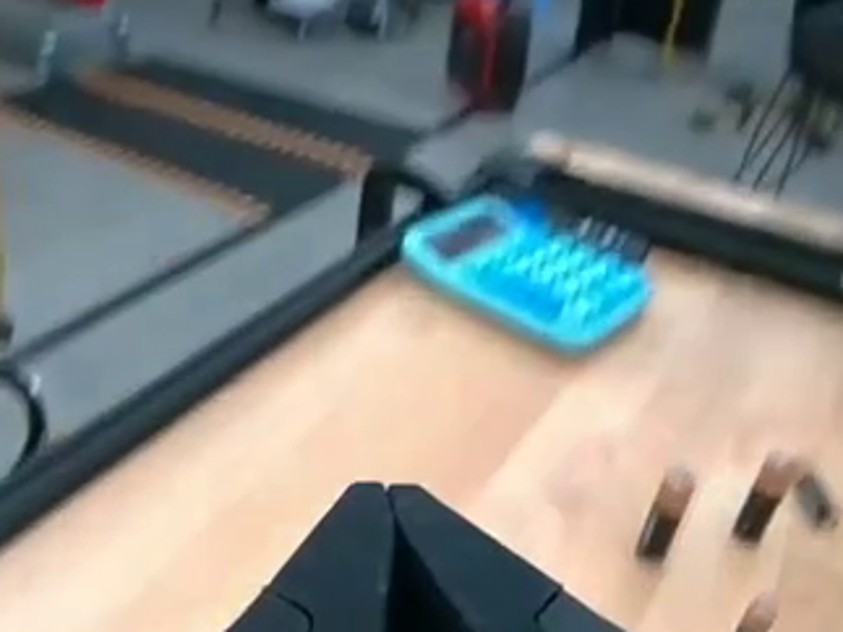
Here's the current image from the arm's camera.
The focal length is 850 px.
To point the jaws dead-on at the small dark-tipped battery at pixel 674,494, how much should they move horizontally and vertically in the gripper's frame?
Right 149 mm, down 124 mm
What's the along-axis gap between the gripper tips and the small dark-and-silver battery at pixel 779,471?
261 mm
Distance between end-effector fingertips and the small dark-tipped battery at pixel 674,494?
312 mm
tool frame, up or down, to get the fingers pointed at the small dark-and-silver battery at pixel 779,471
Down
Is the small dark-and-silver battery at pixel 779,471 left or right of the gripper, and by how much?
Right 205 mm
